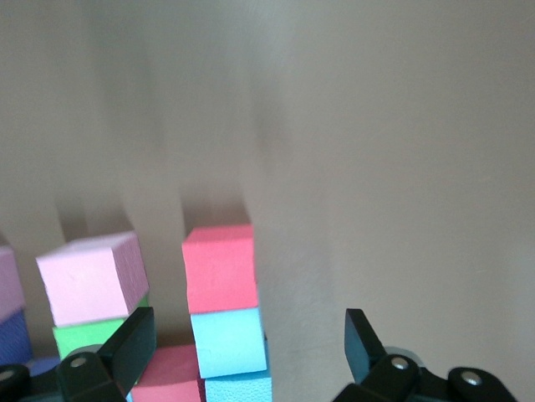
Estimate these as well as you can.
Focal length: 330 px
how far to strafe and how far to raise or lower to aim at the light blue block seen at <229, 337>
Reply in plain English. 2.4 cm left and 5.9 cm down to line up with the light blue block seen at <229, 337>.
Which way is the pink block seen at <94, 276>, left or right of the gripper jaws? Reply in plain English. Easy: left.
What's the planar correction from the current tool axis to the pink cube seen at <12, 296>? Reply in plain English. The in-plane displacement from the gripper axis to the pink cube seen at <12, 296> amounts to 24.1 cm left and 4.0 cm down.
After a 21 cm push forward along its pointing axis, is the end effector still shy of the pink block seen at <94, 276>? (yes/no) No
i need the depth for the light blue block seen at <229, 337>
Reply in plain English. The light blue block seen at <229, 337> sits about 27.3 cm away.
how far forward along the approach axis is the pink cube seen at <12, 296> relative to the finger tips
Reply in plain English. The pink cube seen at <12, 296>: 14.5 cm.
